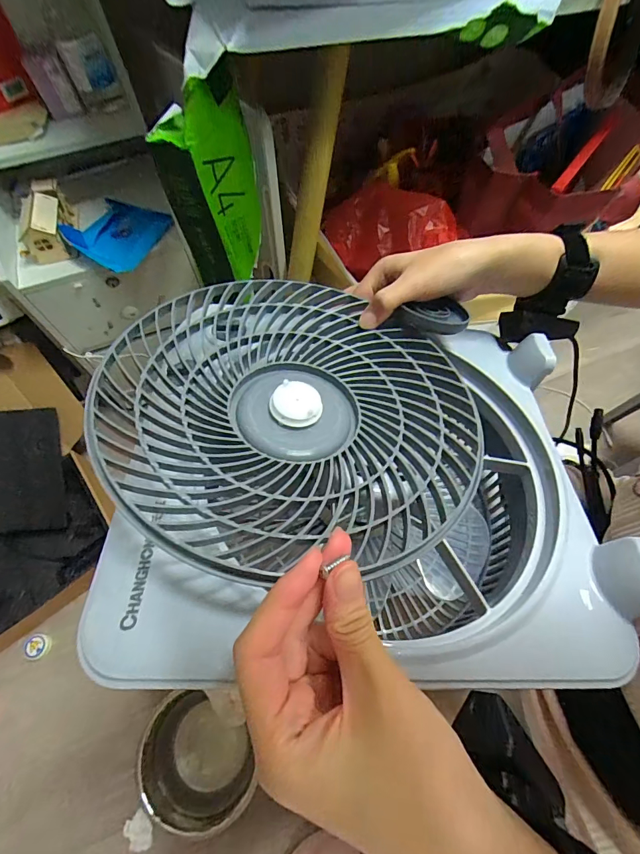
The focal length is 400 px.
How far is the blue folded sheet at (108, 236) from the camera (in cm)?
68.2
